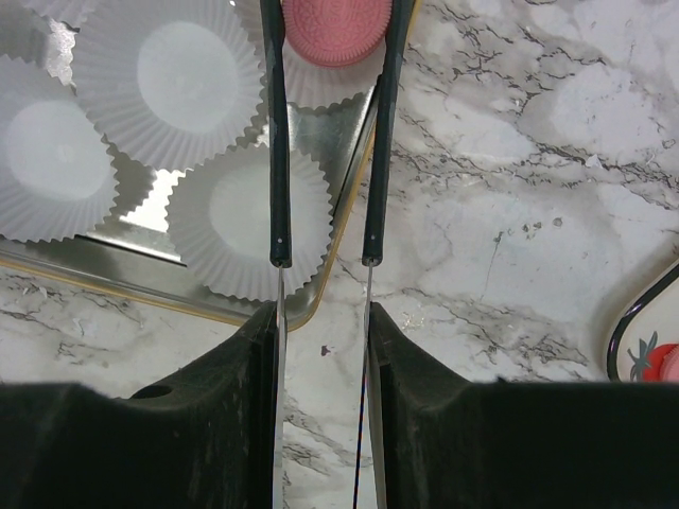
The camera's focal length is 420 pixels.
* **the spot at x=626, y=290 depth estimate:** 26cm
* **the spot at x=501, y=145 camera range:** 22cm
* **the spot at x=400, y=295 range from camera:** 25cm
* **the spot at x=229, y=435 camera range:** 7cm
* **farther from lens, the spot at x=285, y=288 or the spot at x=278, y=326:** the spot at x=285, y=288
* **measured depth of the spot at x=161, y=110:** 20cm
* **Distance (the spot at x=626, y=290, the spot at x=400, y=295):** 14cm
